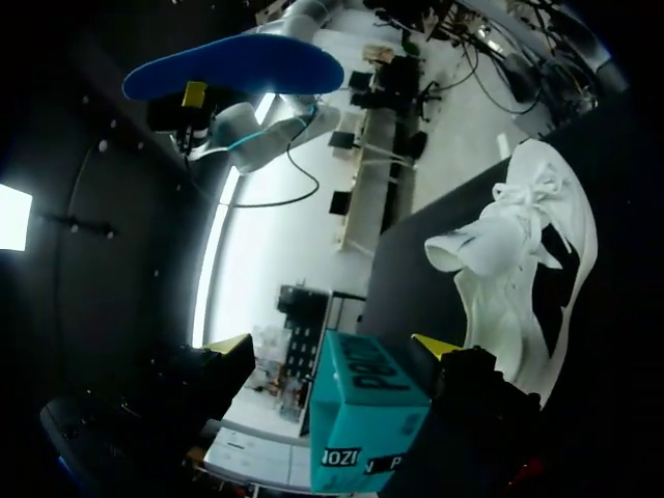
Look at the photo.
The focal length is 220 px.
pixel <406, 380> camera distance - 36.7 cm.
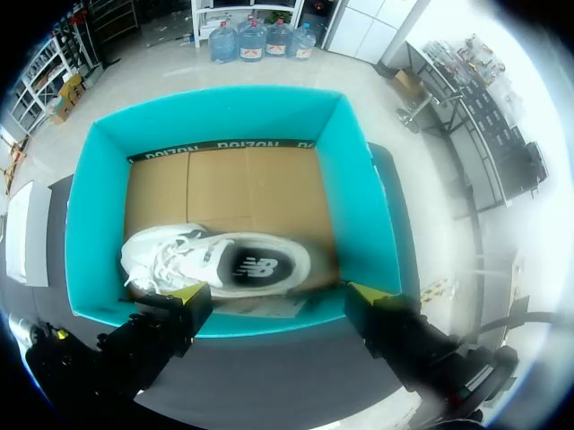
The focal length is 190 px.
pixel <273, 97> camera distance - 22.8 cm.
